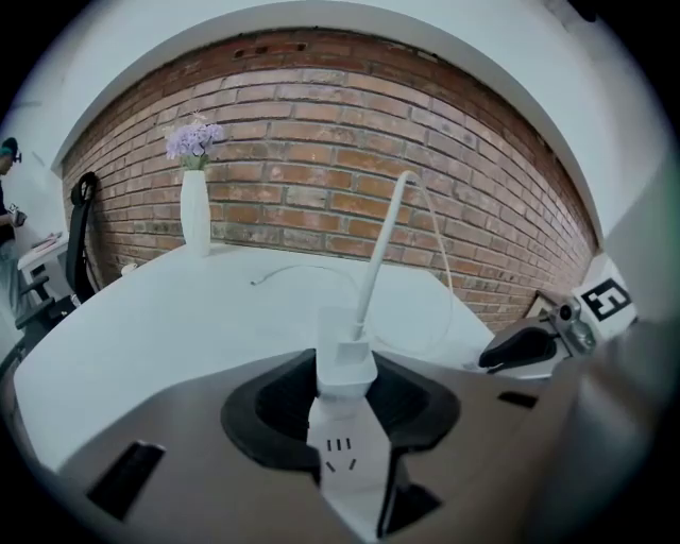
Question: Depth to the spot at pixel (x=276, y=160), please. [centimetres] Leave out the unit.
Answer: 36.1

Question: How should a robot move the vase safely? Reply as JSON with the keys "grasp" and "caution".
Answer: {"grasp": "Close gently around the body of the vase and keep it upright", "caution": "It is tall and narrow and may be fragile, so avoid tipping it or squeezing hard, and don't bump the flowers"}

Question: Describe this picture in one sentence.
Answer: A fisheye view shows a gripper in front of a power strip with a charger plugged into it, with a white table, a vase of flowers and a brick wall behind, and a person at the left edge.

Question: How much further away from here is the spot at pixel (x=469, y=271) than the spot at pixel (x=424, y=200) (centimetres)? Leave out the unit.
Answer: 10.6

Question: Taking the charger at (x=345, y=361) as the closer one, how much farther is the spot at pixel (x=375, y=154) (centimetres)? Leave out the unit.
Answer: 27.7

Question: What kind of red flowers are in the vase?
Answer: The flowers are light purple, not red.

